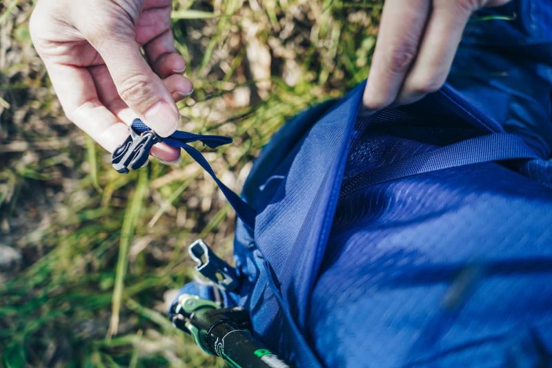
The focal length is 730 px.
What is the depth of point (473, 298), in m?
0.390
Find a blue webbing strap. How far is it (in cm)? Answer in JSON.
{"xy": [446, 159], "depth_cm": 44.5}
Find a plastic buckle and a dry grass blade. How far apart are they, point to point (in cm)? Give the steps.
Plastic buckle: at (212, 266), depth ~ 49.3 cm
Dry grass blade: at (124, 247), depth ~ 63.8 cm
Offset across the image ~ 8.9 cm
Depth offset = 63.8 - 49.3 = 14.5 cm
Distance = sqrt(offset across the image**2 + depth offset**2) = sqrt(8.9**2 + 14.5**2) = 17.0 cm
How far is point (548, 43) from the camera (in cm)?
55.7
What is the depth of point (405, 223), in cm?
42.6
